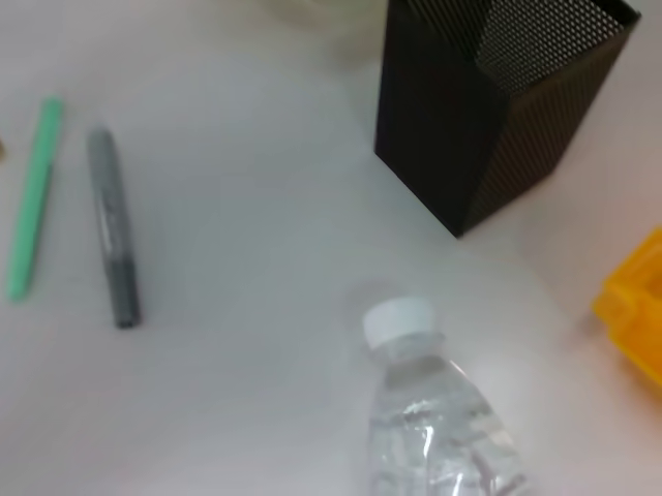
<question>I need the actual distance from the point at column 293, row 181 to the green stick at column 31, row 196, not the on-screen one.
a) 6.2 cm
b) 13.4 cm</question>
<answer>b</answer>
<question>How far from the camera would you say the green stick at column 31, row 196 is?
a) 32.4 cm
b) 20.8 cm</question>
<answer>a</answer>
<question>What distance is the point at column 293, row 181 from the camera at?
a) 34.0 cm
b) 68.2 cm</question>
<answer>a</answer>
